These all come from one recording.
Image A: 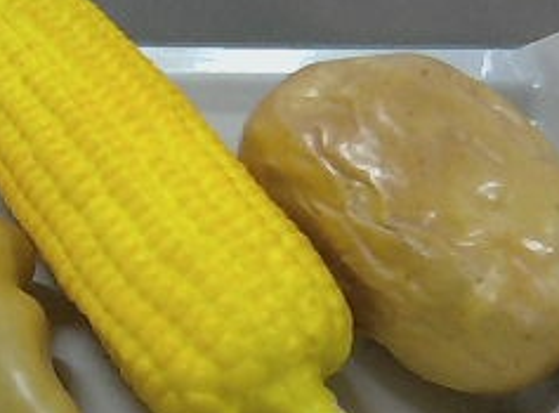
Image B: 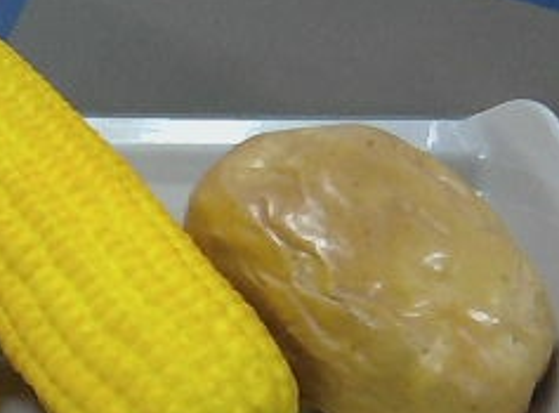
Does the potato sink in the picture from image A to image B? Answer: yes
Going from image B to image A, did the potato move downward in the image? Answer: no
